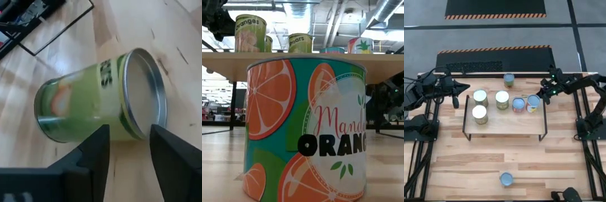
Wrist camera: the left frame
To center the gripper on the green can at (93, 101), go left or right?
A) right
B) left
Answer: B
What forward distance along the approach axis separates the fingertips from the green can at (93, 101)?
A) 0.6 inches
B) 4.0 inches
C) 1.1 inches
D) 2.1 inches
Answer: C
